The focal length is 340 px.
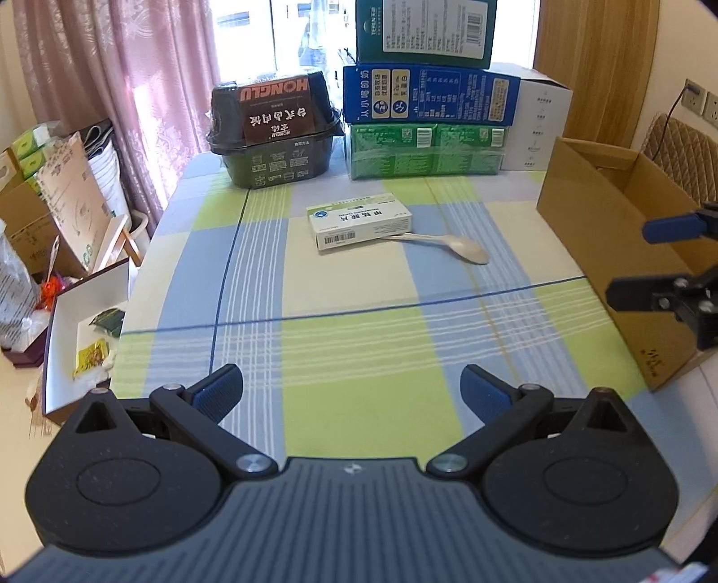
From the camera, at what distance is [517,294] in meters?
0.352

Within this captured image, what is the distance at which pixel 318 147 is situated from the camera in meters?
0.476

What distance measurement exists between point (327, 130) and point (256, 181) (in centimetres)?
13.5

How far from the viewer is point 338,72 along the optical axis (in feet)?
1.368

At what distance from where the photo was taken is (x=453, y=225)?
1.428ft

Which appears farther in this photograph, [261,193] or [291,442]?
[261,193]

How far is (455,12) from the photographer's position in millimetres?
324

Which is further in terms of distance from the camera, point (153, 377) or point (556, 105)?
point (556, 105)

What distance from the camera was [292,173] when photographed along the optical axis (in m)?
0.498

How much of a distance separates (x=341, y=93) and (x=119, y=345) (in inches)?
17.23

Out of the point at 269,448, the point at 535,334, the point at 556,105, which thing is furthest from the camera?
the point at 556,105

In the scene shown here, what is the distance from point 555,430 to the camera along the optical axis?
3.14 inches

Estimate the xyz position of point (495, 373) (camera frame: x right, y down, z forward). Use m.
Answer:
(0.135, 0.082, 0.289)

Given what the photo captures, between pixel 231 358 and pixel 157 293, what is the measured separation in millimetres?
146

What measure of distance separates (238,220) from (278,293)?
15.8 centimetres

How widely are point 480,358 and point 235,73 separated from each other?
60.70 inches

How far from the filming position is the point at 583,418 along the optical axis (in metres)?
0.067

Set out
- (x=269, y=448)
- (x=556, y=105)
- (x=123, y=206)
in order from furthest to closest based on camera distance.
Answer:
(x=123, y=206)
(x=556, y=105)
(x=269, y=448)

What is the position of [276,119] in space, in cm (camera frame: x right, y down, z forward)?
(-10.7, -23.4, 41.8)

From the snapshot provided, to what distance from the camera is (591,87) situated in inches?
23.04

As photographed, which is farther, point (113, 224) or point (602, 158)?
point (113, 224)

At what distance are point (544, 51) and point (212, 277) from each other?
803 mm

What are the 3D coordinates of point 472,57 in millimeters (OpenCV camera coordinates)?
(172, -329, 376)
